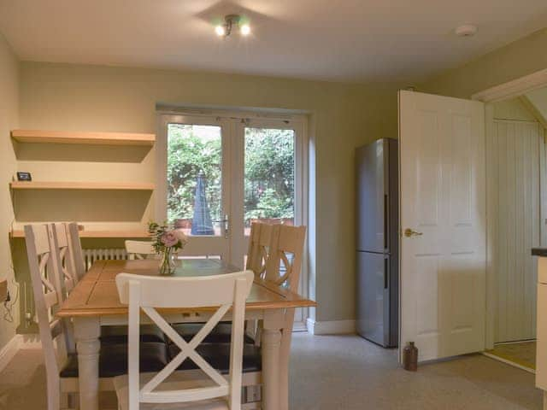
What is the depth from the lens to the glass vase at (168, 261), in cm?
248.8
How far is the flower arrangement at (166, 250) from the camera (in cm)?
241.6
